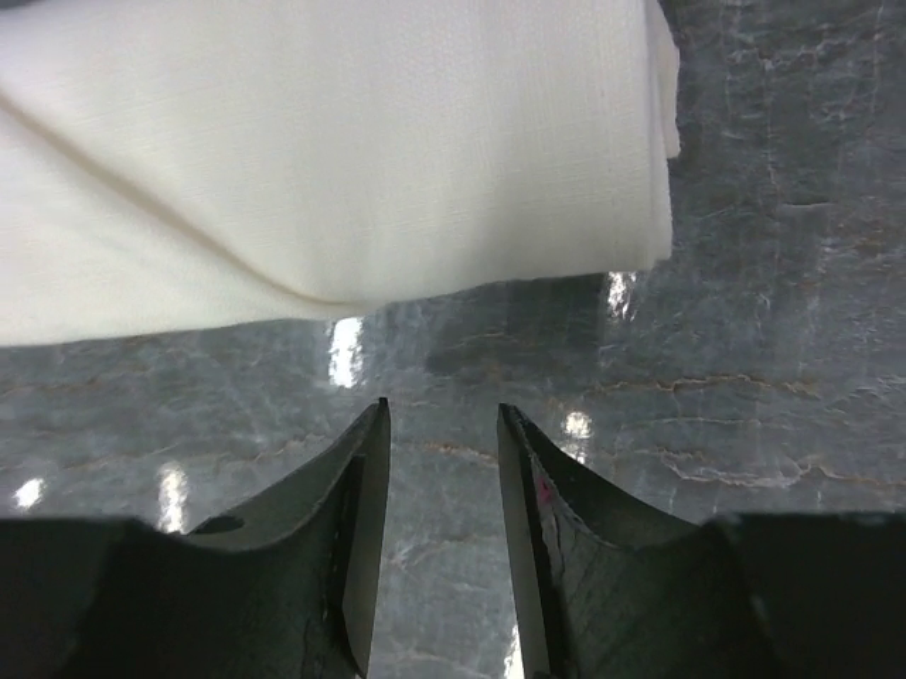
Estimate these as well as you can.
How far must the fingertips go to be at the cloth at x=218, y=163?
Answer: Approx. 3.3 inches.
